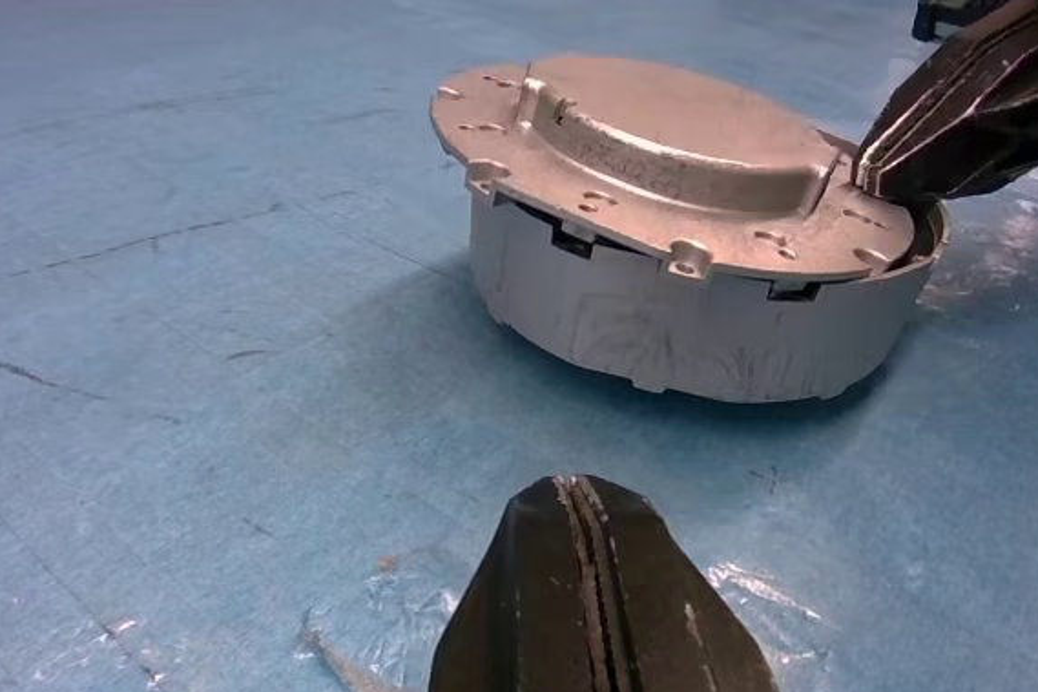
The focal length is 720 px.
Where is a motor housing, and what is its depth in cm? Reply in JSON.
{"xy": [692, 320], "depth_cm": 12.6}
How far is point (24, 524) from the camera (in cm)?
10.8
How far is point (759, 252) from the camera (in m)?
0.121
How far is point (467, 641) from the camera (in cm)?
6.9
